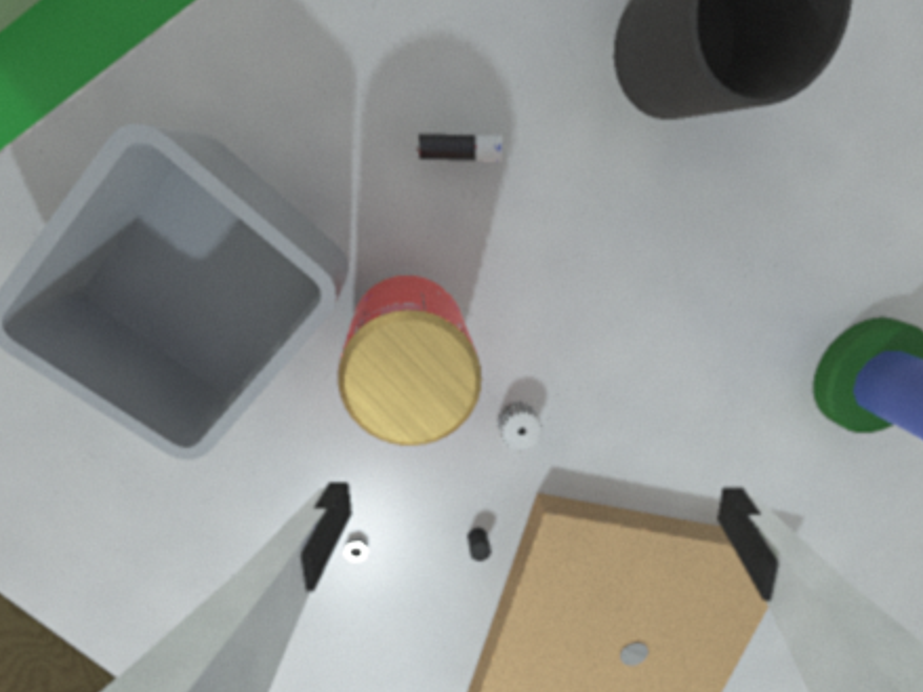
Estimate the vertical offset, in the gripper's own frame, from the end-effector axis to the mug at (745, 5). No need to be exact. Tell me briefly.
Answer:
I'd say 7 inches up.
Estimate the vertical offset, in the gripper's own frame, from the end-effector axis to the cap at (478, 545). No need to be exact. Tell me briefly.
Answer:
I'd say 7 inches down.
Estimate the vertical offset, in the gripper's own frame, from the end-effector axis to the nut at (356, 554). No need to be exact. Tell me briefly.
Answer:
I'd say 7 inches down.
